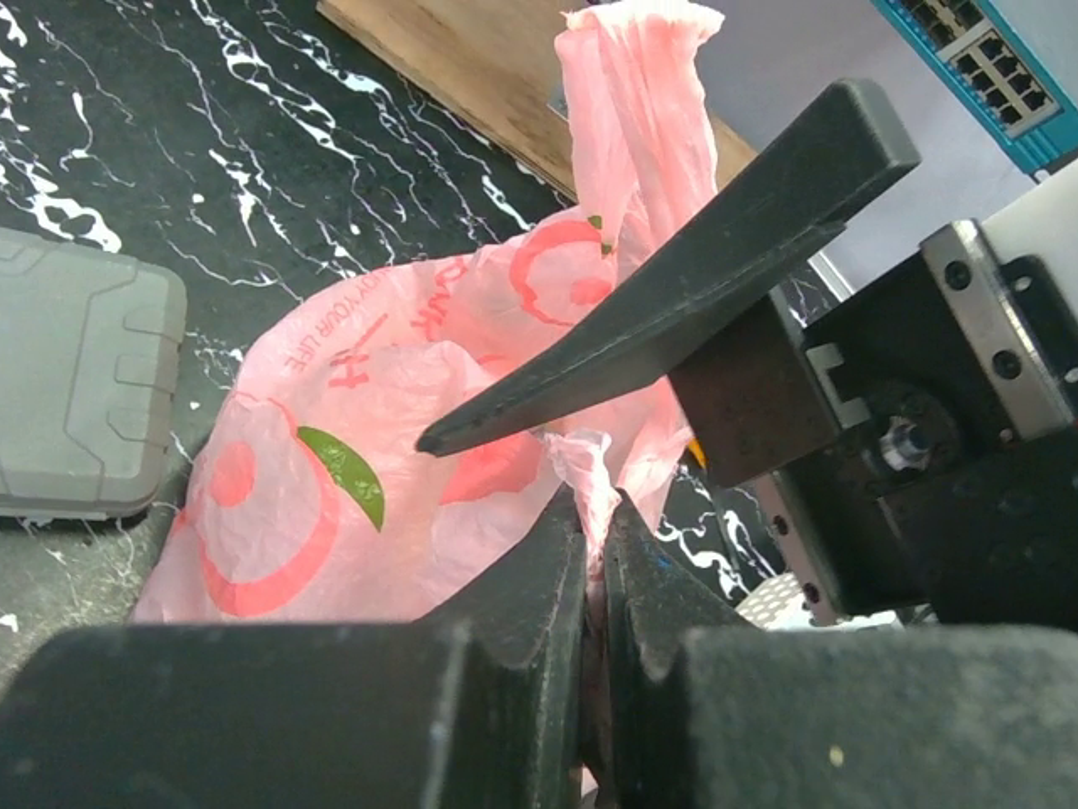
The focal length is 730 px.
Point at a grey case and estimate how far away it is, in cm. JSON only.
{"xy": [44, 324], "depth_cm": 30.8}
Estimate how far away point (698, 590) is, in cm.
8.9
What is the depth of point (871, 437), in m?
0.173
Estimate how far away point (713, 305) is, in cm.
15.4
